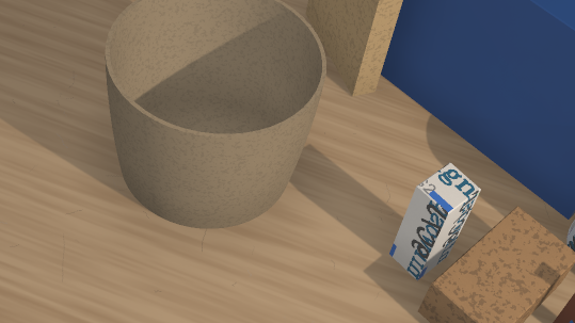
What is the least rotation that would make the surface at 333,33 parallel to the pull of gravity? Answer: ~0°
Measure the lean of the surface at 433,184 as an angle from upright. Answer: ~90°
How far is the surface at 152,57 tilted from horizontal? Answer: ~85°
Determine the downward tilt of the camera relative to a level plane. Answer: ~51°
